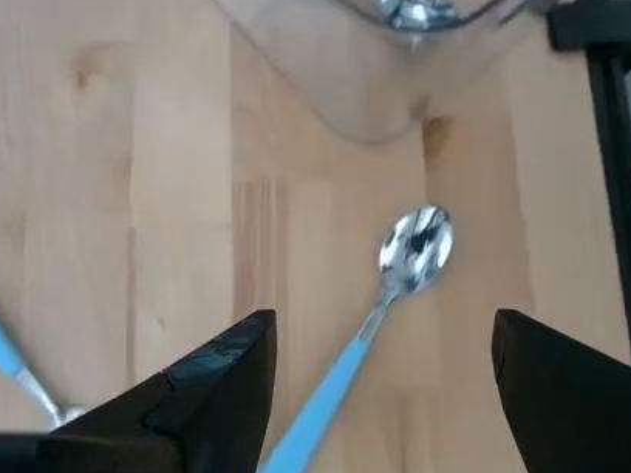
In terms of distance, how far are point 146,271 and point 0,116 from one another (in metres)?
0.105

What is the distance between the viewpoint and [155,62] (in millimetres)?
255

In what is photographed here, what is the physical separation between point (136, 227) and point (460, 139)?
162 millimetres

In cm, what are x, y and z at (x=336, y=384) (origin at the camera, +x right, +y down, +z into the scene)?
(0.9, 6.4, 21.6)

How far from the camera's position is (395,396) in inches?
8.69

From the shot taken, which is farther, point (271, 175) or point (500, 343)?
point (271, 175)

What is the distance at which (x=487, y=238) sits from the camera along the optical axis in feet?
0.782

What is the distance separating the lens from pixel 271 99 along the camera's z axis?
252 millimetres

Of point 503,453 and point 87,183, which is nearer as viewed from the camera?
point 503,453

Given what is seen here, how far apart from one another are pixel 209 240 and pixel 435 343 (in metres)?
0.115

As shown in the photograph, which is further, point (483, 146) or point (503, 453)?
point (483, 146)

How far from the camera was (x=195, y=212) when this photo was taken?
0.780ft

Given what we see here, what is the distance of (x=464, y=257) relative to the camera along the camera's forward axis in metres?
0.236

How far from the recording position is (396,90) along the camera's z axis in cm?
25.5

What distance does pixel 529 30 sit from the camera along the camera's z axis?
0.265 metres

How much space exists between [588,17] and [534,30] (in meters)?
0.029

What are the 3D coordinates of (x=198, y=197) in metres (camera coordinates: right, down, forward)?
(-0.055, -0.018, 0.240)

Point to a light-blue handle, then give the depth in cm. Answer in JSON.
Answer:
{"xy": [322, 404], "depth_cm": 21.4}
